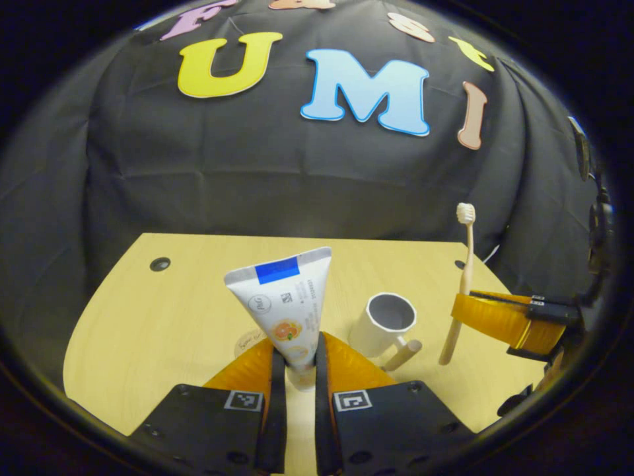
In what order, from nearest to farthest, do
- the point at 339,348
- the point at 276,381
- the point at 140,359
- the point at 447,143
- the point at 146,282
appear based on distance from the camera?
the point at 276,381
the point at 339,348
the point at 140,359
the point at 146,282
the point at 447,143

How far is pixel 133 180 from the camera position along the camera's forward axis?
0.550 metres

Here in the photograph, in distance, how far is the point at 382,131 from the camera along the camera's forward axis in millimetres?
543

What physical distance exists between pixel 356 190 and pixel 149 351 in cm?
68.8

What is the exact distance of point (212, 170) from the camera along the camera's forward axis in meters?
0.574

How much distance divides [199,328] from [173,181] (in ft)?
1.819

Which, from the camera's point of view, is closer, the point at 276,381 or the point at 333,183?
the point at 276,381

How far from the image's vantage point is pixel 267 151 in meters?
0.564

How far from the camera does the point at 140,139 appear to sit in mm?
493

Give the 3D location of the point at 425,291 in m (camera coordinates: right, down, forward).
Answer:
(0.284, 0.153, 0.481)

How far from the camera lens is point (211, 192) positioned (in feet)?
1.970

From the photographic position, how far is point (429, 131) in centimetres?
53.5

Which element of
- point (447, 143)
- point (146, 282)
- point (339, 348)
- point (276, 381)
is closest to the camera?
point (276, 381)

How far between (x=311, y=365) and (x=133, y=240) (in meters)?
0.934

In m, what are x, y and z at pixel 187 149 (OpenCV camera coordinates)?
(-0.411, -0.333, 0.538)

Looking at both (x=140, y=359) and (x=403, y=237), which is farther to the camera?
(x=403, y=237)

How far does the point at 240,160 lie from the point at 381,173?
42.9cm

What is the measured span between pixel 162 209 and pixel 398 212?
2.694 feet

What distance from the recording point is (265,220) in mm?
645

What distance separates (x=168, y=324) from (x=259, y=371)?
356mm

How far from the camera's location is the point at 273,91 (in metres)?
0.487

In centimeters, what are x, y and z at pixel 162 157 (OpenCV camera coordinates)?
(-52.3, -32.4, 53.7)

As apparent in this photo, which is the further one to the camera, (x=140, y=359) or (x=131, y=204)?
(x=131, y=204)
